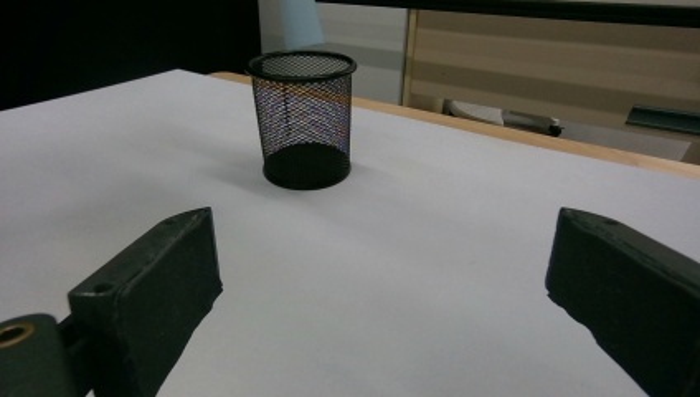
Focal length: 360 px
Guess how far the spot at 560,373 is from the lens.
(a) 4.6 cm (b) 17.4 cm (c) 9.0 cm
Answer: (b)
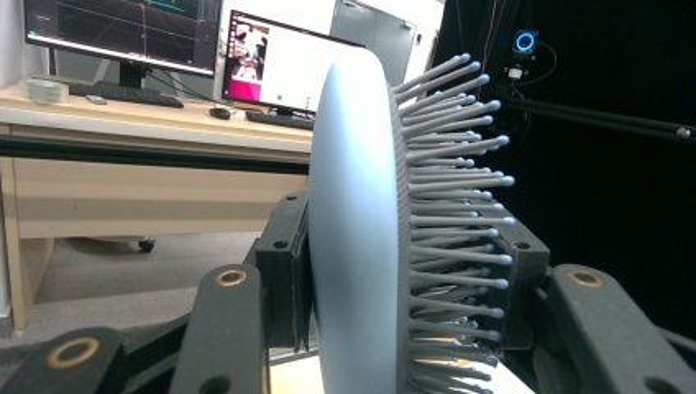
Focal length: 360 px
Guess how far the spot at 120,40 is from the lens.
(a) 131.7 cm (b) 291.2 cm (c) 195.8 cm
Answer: (a)
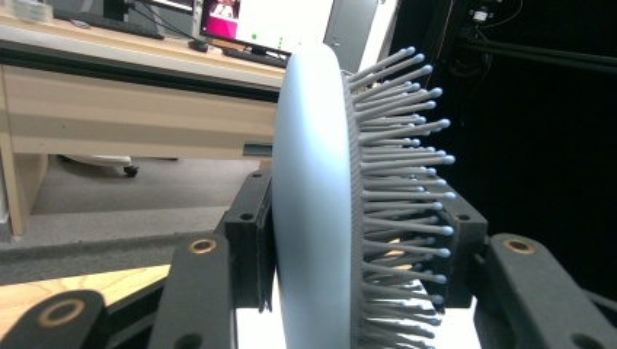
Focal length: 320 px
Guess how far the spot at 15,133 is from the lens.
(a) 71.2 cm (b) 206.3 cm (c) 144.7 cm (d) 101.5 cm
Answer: (d)
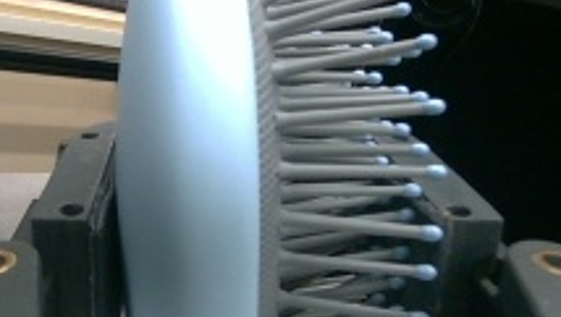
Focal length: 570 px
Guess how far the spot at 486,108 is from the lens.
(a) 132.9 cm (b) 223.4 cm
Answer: (a)
